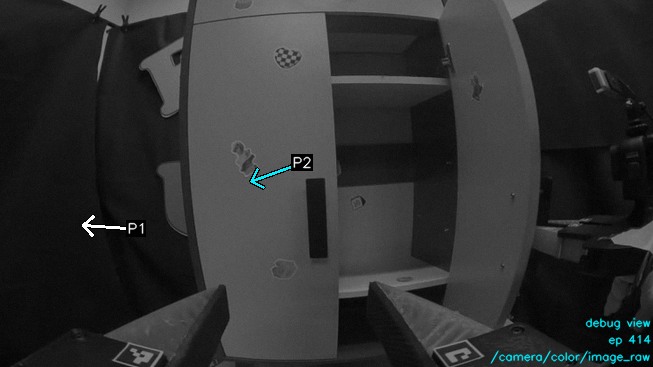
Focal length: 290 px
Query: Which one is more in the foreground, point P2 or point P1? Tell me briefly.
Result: Should be point P2.
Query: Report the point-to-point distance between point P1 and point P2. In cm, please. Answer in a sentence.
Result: They're about 78 centimeters apart.
